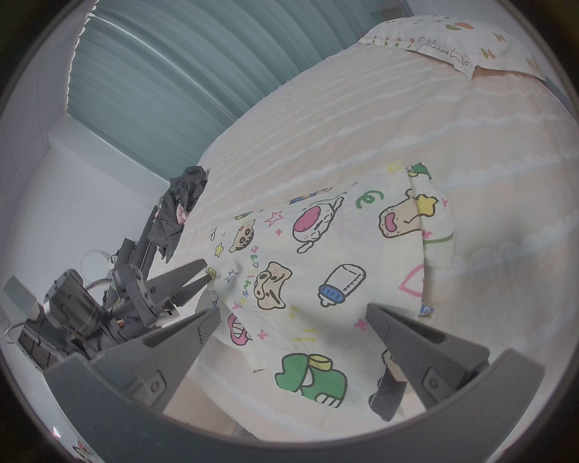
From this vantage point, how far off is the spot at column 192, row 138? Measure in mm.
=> Roughly 1456 millimetres.
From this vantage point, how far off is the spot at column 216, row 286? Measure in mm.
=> Roughly 202 millimetres.
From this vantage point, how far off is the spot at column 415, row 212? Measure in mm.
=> Roughly 87 millimetres.
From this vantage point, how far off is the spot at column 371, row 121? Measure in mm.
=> Roughly 194 millimetres.
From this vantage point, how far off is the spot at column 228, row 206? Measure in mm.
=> Roughly 355 millimetres.
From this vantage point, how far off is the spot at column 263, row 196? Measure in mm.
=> Roughly 278 millimetres.
